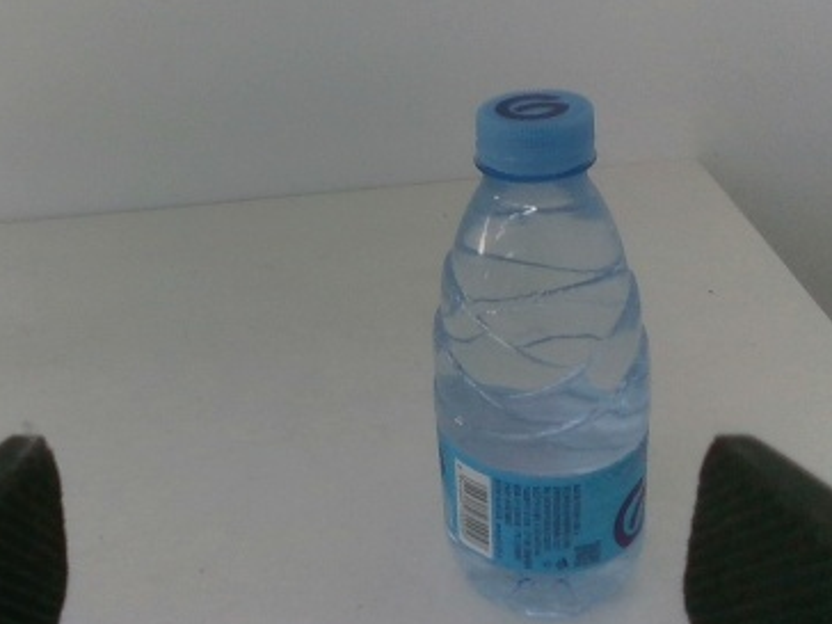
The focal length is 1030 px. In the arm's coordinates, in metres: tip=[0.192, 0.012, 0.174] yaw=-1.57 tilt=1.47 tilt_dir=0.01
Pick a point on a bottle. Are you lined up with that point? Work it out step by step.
Bottle: pixel (545, 364)
Going straight down, the gripper lands: below the image
Gap right in the image ≈ 0.047 m
Gap up in the image ≈ 0.143 m
Image right, in the arm's axes = (cos(yaw), sin(yaw)) = (cos(-1.57), sin(-1.57)) = (0.001, -1.000)
Image up, in the arm's axes = (-sin(yaw), cos(yaw)) = (1.000, 0.001)
Move = gap right · image right + gap up · image up = 0.047 · (0.001, -1.000) + 0.143 · (1.000, 0.001) = (0.143, -0.047) m
Goal = tip + move = (0.192, 0.012) + (0.143, -0.047) = (0.335, -0.035) m
Length of the move = √(0.143² + (-0.047)²) = 0.151 m
Lined up (within 0.02 m)? 0.151 ≥ 0.02, so no
